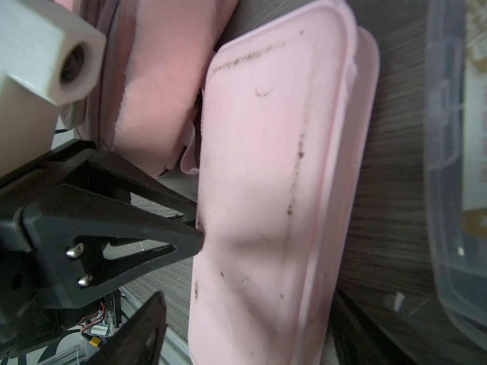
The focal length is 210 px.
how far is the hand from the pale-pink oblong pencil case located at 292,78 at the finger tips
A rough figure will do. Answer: About 0.09m
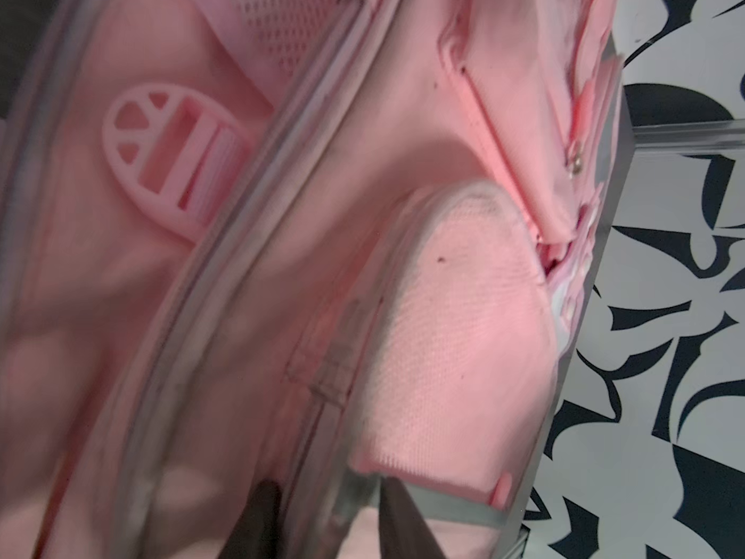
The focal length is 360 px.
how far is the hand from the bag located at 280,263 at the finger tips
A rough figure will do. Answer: About 0.06m
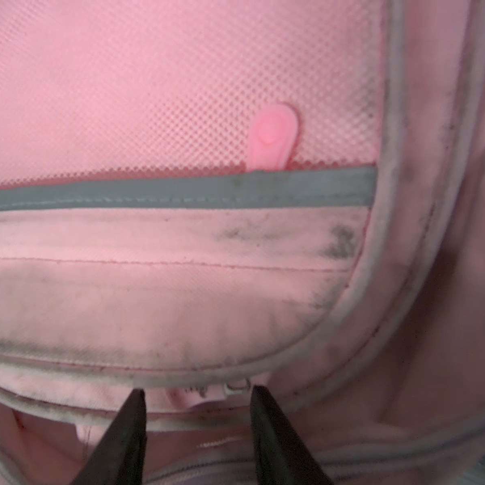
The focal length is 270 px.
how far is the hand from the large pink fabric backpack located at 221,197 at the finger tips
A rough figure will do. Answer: About 0.06m
